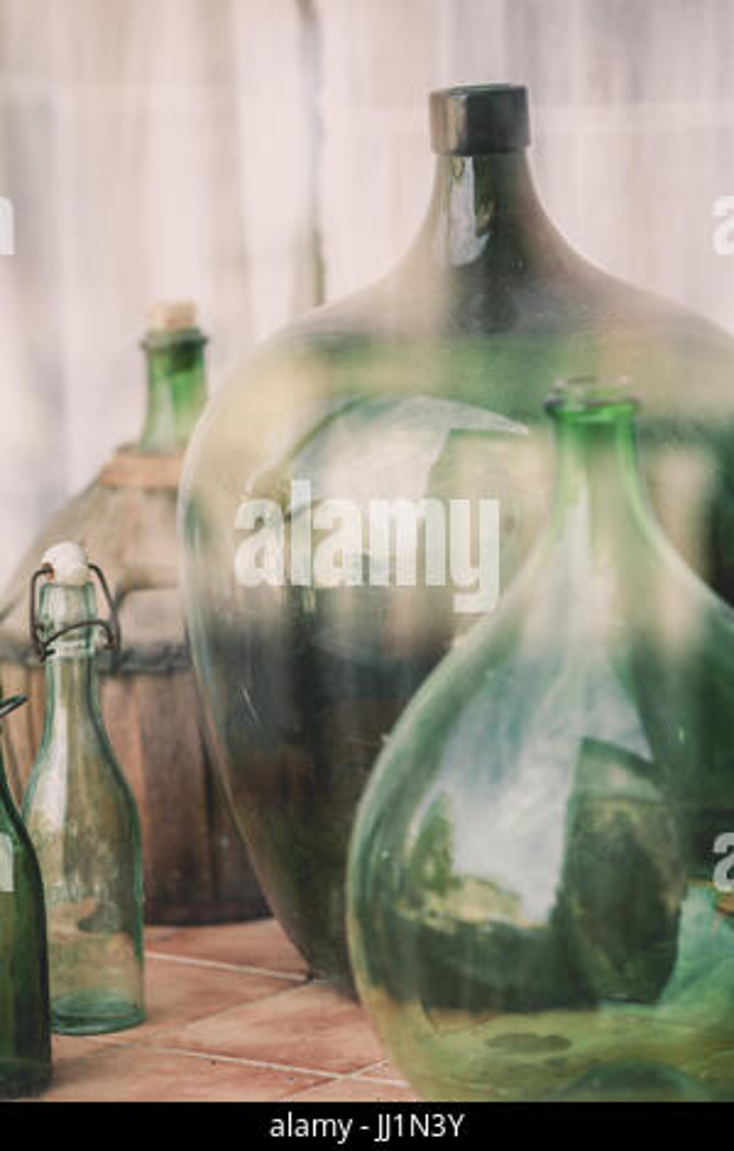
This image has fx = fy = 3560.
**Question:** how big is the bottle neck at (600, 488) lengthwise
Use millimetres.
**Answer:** 77 mm

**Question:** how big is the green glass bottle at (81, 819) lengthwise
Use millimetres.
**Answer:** 285 mm

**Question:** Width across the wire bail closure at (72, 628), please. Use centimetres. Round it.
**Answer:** 5 cm

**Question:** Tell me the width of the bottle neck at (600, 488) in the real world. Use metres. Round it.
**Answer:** 0.04 m

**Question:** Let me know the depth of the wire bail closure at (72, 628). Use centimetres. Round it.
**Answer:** 204 cm

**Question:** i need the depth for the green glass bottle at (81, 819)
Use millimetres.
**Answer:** 2083 mm

